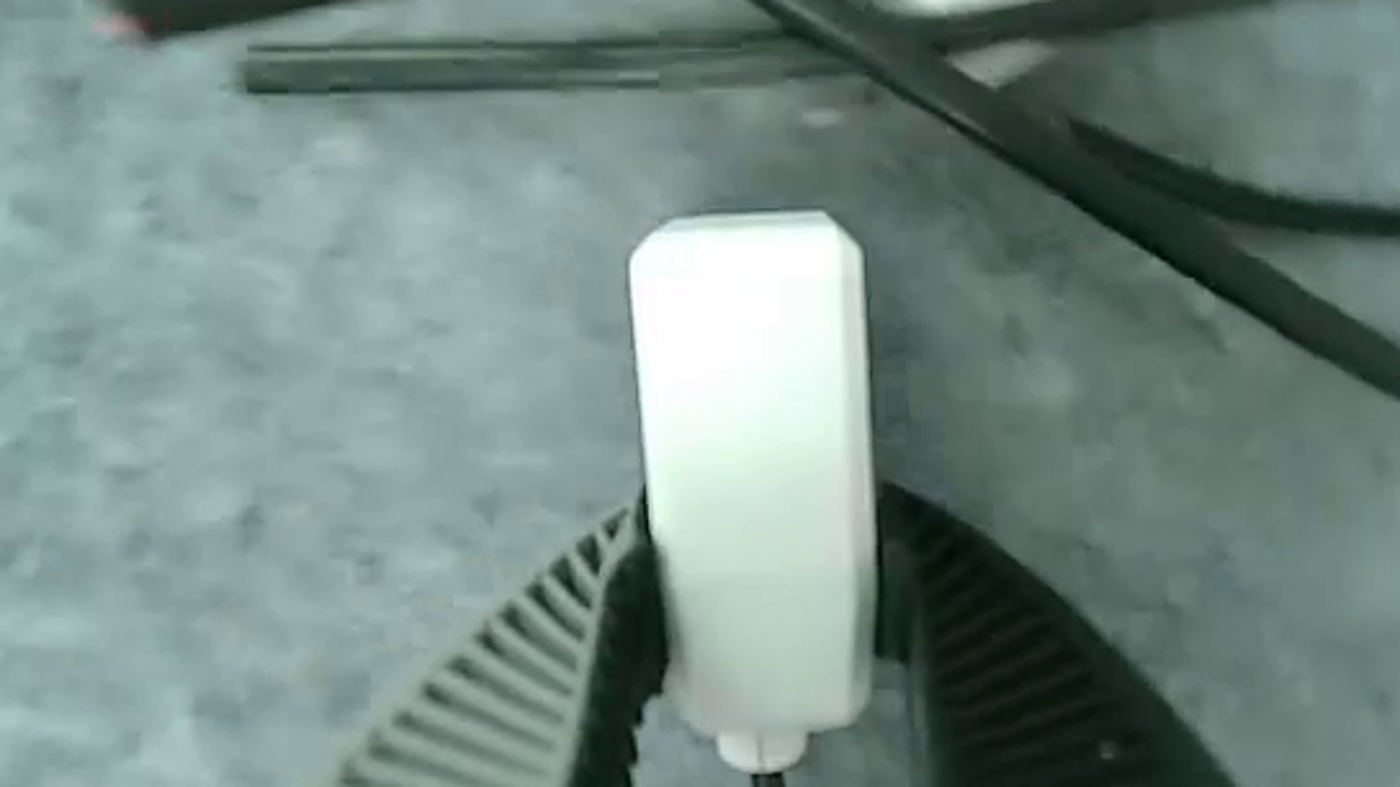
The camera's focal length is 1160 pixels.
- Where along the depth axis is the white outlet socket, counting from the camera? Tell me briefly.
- The white outlet socket sits about 10.8 centimeters away.
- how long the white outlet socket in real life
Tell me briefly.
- I'd put the white outlet socket at 5.7 centimeters.
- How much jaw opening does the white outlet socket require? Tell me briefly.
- Just about 2.2 centimeters.
